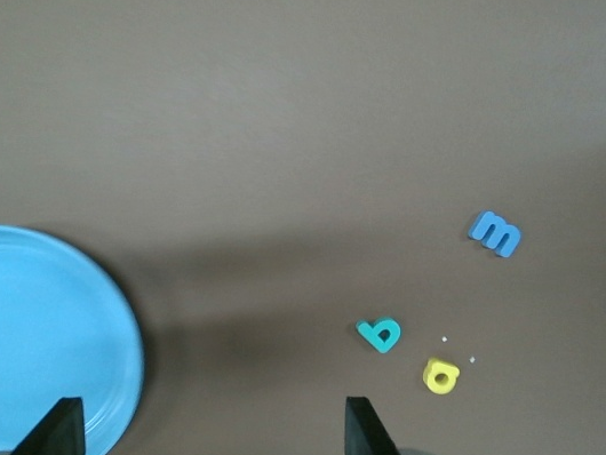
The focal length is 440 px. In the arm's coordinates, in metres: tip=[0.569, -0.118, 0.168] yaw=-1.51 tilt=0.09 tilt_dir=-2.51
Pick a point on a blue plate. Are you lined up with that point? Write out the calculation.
Blue plate: pixel (0, 322)
Spot straight below the gripper: (218, 283)
Offset right in the image ≈ -0.162 m
Offset up in the image ≈ -0.023 m
Image right, in the arm's axes = (cos(yaw), sin(yaw)) = (cos(-1.51), sin(-1.51)) = (0.061, -0.998)
Image up, in the arm's axes = (-sin(yaw), cos(yaw)) = (0.998, 0.061)
Move = offset right × image right + offset up × image up = -0.162 × (0.061, -0.998) + (-0.023) × (0.998, 0.061) = (-0.033, 0.160) m
Goal = tip + move = (0.569, -0.118) + (-0.033, 0.160) = (0.536, 0.042) m
Distance to move = √((-0.033)² + 0.160²) = 0.163 m
Lined up (within 0.02 m)? 0.163 ≥ 0.02, so no
